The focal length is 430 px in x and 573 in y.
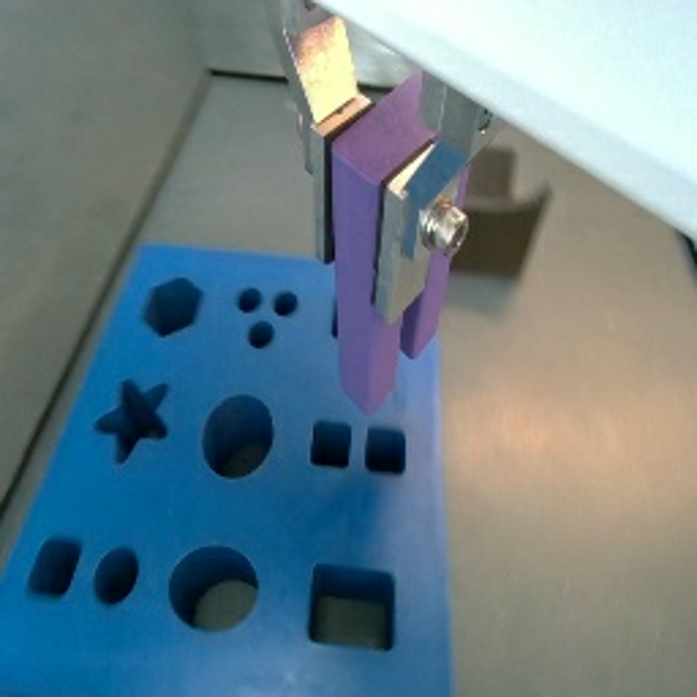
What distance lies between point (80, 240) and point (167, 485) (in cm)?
20.8

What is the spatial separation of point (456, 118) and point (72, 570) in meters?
0.267

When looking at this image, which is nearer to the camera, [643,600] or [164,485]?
[164,485]

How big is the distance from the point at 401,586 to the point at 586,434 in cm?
18.7

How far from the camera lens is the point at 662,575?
0.271m

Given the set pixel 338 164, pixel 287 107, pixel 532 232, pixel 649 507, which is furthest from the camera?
pixel 287 107

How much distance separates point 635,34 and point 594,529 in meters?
0.283

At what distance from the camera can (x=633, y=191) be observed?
0.068 metres

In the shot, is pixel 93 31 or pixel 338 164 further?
pixel 93 31

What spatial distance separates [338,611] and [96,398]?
0.593ft

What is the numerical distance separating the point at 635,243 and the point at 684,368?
0.375 feet

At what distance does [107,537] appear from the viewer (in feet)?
0.749

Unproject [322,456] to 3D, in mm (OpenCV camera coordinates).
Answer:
(-12, 52, 281)

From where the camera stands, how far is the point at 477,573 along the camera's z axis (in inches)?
10.64

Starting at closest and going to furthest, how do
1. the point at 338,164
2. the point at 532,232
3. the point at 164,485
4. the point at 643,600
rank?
the point at 338,164
the point at 164,485
the point at 643,600
the point at 532,232

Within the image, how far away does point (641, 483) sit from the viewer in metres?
0.299

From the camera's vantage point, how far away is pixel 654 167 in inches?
2.53

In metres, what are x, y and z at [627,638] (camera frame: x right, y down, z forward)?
(0.173, 0.129, 0.254)

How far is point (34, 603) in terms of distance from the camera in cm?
21.2

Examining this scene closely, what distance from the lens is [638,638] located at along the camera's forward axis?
254 millimetres

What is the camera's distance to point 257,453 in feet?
0.995

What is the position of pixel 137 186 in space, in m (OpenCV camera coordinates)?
(-0.200, -0.122, 0.418)
